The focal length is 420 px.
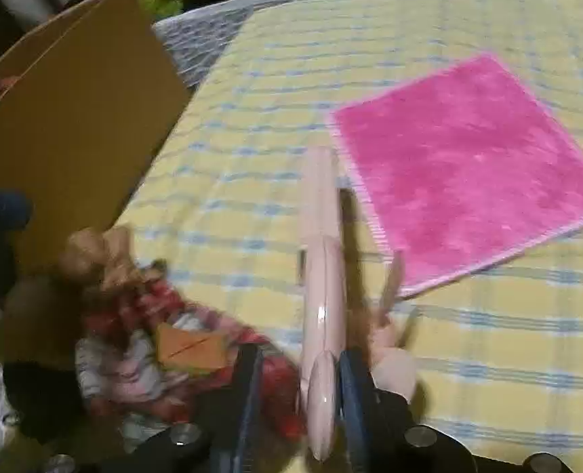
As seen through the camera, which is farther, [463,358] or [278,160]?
[278,160]

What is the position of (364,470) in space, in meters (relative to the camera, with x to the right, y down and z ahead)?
(0.014, 0.046, 0.073)

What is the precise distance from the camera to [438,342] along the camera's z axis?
192mm

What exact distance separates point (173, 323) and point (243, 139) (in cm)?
17.3

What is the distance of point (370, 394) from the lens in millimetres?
100

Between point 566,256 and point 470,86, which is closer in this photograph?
point 566,256

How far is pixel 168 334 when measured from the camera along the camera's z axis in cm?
21.3

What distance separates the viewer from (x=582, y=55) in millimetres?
278

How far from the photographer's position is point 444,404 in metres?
0.17

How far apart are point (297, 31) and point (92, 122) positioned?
25.9cm

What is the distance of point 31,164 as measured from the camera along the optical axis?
0.821 feet

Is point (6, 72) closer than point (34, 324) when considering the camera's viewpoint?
No

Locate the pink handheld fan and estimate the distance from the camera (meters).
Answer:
(323, 299), 0.170 meters

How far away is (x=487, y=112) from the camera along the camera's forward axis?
0.26m

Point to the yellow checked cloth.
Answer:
(579, 354)

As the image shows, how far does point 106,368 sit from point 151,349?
2.7 centimetres

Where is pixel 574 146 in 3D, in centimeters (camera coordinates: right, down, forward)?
(18.6, -6.1, 22.5)

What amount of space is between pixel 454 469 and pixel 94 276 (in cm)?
21.1

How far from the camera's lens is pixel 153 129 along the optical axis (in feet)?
1.21

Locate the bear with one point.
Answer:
[146, 333]
